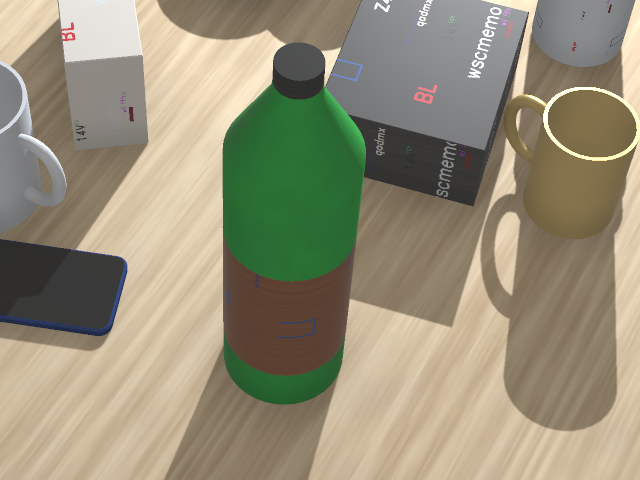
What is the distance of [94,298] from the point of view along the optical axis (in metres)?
1.109

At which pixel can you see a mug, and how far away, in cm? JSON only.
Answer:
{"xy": [570, 178], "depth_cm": 111.9}

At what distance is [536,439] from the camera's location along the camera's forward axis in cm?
106.5

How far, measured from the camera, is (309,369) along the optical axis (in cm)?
104.0

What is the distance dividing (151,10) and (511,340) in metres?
0.442

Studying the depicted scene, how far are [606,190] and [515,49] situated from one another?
147 millimetres

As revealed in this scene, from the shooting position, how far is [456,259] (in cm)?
115.7

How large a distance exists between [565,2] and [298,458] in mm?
451

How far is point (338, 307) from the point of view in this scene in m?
1.001

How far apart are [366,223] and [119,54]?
0.232 meters

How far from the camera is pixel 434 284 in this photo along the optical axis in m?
1.142

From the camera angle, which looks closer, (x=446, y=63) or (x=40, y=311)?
(x=40, y=311)

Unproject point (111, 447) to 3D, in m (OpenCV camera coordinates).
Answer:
(-0.146, 0.146, 1.045)

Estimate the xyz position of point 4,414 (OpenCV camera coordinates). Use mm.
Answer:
(-224, 124, 1056)

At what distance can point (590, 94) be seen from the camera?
1143mm

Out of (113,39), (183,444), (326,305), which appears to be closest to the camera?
(326,305)

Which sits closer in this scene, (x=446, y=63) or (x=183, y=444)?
(x=183, y=444)

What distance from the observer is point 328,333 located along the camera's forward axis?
1016mm

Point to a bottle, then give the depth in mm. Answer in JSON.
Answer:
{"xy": [289, 232], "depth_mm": 906}
